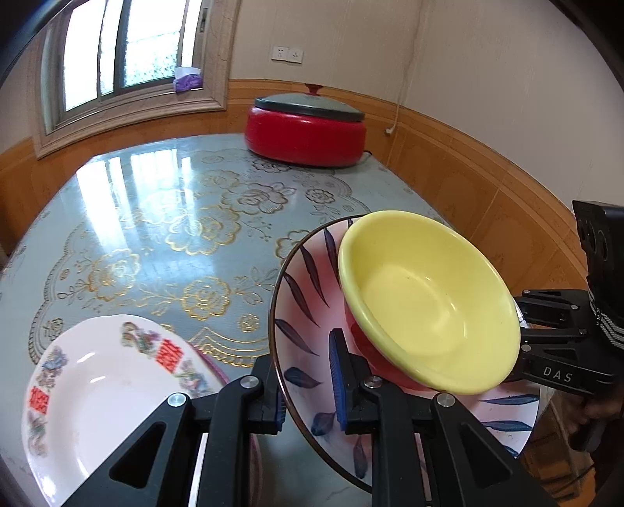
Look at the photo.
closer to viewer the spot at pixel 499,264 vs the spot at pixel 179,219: The spot at pixel 179,219.
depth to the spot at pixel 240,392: 7.0cm.
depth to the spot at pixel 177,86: 81.2cm.
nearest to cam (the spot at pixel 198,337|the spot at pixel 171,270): The spot at pixel 198,337.
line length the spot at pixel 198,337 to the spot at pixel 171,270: 9.8cm.
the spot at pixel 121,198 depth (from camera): 34.0cm.
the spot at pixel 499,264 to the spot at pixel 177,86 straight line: 180.6cm.
